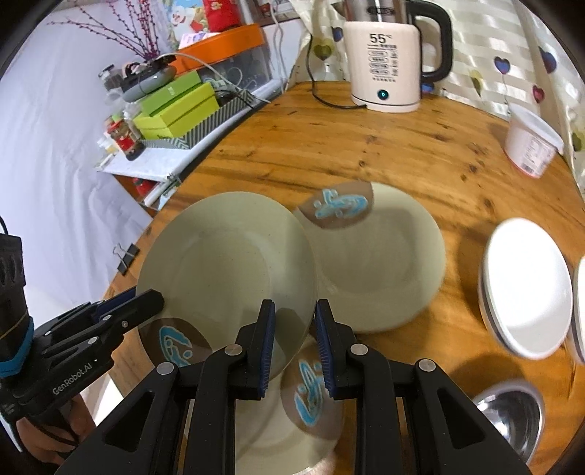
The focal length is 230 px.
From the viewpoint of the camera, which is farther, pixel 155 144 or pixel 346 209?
pixel 155 144

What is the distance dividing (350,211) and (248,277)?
0.123 meters

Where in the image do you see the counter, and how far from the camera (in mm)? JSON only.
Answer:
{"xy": [365, 146], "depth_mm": 283}

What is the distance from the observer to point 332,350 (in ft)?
0.258

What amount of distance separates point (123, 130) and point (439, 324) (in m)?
0.785

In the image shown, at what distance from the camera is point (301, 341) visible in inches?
4.54

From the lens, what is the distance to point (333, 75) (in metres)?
0.474

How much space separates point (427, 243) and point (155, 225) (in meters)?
0.359

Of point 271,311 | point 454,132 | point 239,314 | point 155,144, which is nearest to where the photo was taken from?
point 271,311

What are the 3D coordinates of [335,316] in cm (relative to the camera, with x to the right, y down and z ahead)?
(3.3, 5.2, 16.4)

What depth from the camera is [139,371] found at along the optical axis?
18.6 centimetres

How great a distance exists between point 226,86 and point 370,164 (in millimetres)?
461

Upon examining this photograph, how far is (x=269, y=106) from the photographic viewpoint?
0.433 metres

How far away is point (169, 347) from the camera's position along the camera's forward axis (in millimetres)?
134

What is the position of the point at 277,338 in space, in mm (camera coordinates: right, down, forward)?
(-8, 52, 121)

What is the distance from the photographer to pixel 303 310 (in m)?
0.121

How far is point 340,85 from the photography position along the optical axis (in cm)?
43.8
